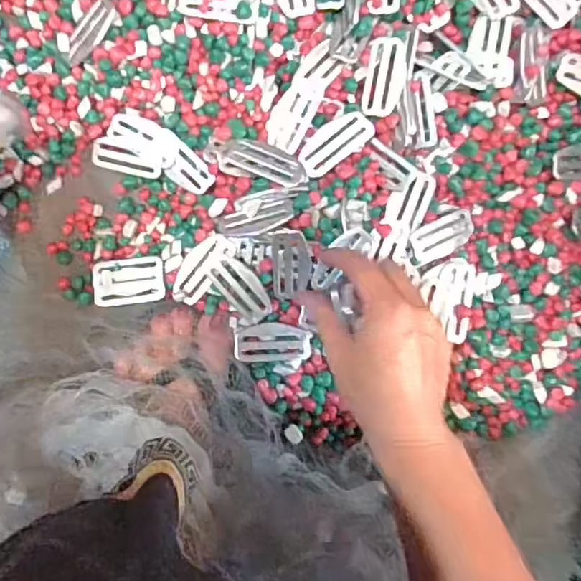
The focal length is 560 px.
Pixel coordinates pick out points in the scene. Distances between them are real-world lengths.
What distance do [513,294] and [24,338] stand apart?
0.389 metres

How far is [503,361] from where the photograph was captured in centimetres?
47.4

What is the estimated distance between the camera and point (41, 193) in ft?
1.432

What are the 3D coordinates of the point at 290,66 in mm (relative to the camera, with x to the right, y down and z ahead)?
(0, -178, 432)

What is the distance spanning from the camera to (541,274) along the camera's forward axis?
45.7 centimetres

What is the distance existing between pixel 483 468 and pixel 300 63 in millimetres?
354

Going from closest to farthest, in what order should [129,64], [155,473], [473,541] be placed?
1. [155,473]
2. [473,541]
3. [129,64]

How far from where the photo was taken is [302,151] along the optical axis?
43.2 cm

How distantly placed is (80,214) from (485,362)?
348 millimetres

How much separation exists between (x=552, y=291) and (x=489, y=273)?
49 mm

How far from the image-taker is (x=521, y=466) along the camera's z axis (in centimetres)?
48.3

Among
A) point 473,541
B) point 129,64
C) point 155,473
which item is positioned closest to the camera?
point 155,473

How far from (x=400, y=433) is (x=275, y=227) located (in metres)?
0.173

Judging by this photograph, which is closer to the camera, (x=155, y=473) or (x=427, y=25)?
(x=155, y=473)

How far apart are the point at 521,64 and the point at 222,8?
0.231 m

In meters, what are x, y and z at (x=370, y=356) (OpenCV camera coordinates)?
(0.046, 0.038, 0.346)

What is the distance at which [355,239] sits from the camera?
0.429 metres

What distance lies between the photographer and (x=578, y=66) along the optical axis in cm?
44.5

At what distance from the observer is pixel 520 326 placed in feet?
1.512

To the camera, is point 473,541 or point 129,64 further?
point 129,64

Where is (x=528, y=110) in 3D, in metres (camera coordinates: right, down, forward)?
(0.188, -0.145, 0.458)

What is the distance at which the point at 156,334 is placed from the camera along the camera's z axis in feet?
1.451

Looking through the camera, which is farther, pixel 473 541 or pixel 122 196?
pixel 122 196
